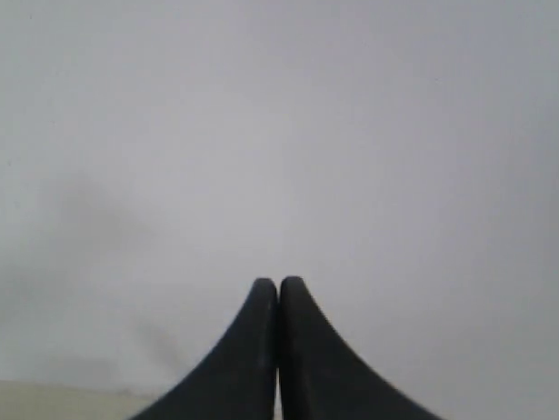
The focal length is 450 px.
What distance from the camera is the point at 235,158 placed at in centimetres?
62.4

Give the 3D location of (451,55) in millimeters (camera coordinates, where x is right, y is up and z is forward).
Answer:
(226, 205, 586)

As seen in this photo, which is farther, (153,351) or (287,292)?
(153,351)

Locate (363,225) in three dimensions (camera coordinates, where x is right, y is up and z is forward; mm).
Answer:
(118, -21, 631)

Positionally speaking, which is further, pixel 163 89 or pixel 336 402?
pixel 163 89

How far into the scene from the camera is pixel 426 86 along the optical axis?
0.595m

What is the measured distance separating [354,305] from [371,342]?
6.1 cm

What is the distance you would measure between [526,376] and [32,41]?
0.839 metres

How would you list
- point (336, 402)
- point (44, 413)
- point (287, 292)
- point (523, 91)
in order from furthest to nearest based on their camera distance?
1. point (44, 413)
2. point (523, 91)
3. point (287, 292)
4. point (336, 402)

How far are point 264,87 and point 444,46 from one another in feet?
0.802

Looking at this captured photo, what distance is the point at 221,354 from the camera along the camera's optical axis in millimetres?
81

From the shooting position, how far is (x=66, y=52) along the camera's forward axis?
2.009 feet

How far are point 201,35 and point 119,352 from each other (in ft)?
1.568

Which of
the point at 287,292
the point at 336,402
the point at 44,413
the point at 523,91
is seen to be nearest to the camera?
the point at 336,402

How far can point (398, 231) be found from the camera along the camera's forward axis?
0.630m

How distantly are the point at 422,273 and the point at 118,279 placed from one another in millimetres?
439

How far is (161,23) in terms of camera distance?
59.8 centimetres

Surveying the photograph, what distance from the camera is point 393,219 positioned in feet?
2.058

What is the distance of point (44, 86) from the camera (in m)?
0.622

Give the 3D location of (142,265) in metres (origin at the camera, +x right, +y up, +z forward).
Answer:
(-0.200, -0.080, 0.661)

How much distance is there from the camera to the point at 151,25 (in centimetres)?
59.9

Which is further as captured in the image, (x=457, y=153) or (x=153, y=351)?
(x=153, y=351)

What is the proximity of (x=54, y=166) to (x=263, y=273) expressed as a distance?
335 millimetres
